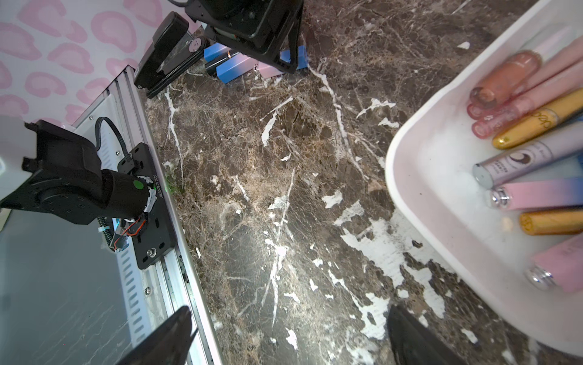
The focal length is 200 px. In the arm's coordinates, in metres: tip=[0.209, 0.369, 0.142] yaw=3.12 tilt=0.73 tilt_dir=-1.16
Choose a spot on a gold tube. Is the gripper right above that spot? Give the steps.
Gold tube: at (521, 130)
Where the gripper would land: (334, 258)
Offset right in the image: about 0.164 m
Offset up in the image: about 0.109 m
Image right, in the arm's axes = (cos(yaw), sin(yaw)) = (cos(3.12), sin(3.12)) = (-1.000, 0.022)
Image up, in the arm's axes = (-sin(yaw), cos(yaw)) = (-0.022, -1.000)
Move = offset right * image right + offset up * image up = 0.164 * (-1.000, 0.022) + 0.109 * (-0.022, -1.000) = (-0.166, -0.105) m
Target = tip + move = (0.209, 0.369) + (-0.166, -0.105) = (0.043, 0.264) m
Length of the move = sqrt((-0.166)^2 + (-0.105)^2) = 0.196 m
Lined up (within 0.02 m)? 0.196 >= 0.02, so no
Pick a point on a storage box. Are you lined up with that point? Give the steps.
Storage box: at (436, 148)
Where the gripper would land: (334, 258)
Offset right in the image: about 0.105 m
Offset up in the image: about 0.104 m
Image right, in the arm's axes = (cos(yaw), sin(yaw)) = (cos(3.12), sin(3.12)) = (-1.000, 0.022)
Image up, in the arm's axes = (-sin(yaw), cos(yaw)) = (-0.022, -1.000)
Move = offset right * image right + offset up * image up = 0.105 * (-1.000, 0.022) + 0.104 * (-0.022, -1.000) = (-0.107, -0.102) m
Target = tip + move = (0.209, 0.369) + (-0.107, -0.102) = (0.102, 0.267) m
Length of the move = sqrt((-0.107)^2 + (-0.102)^2) = 0.148 m
Lined up (within 0.02 m)? 0.148 >= 0.02, so no
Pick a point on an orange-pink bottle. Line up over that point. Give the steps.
Orange-pink bottle: at (495, 89)
Where the gripper would land: (334, 258)
Offset right in the image: about 0.143 m
Offset up in the image: about 0.139 m
Image right, in the arm's axes = (cos(yaw), sin(yaw)) = (cos(3.12), sin(3.12)) = (-1.000, 0.022)
Image up, in the arm's axes = (-sin(yaw), cos(yaw)) = (-0.022, -1.000)
Move = offset right * image right + offset up * image up = 0.143 * (-1.000, 0.022) + 0.139 * (-0.022, -1.000) = (-0.146, -0.136) m
Target = tip + move = (0.209, 0.369) + (-0.146, -0.136) = (0.063, 0.233) m
Length of the move = sqrt((-0.146)^2 + (-0.136)^2) = 0.200 m
Lined up before moving (within 0.02 m)? 0.200 >= 0.02, so no
